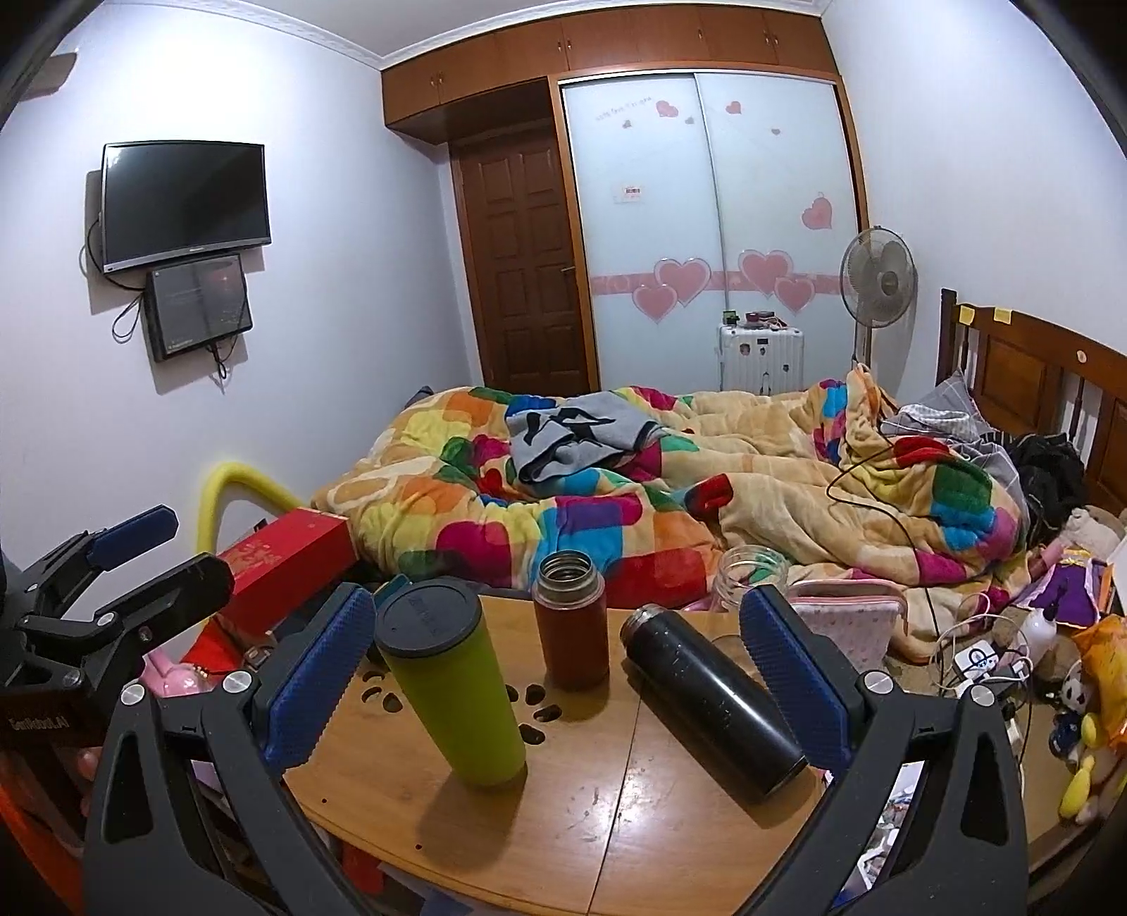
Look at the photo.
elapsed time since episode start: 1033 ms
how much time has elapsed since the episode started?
1033 ms have elapsed since the episode started.

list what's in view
A green tumbler, a reddish-brown bottle, a black bottle, a clear jar, a wooden table, a bed with a colorful blanket, a red box, a wall-mounted TV, a fan, a white suitcase, a sliding wardrobe, a door and some plush toys.

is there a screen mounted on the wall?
Yes, a flat screen is mounted on the left wall.

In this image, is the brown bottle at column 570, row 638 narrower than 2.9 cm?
Nope.

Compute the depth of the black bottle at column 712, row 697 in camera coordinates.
Around 28.1 cm.

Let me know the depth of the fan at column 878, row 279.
Around 126.2 cm.

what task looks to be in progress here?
The gripper appears to be handling or arranging the bottles and tumbler on the wooden table.

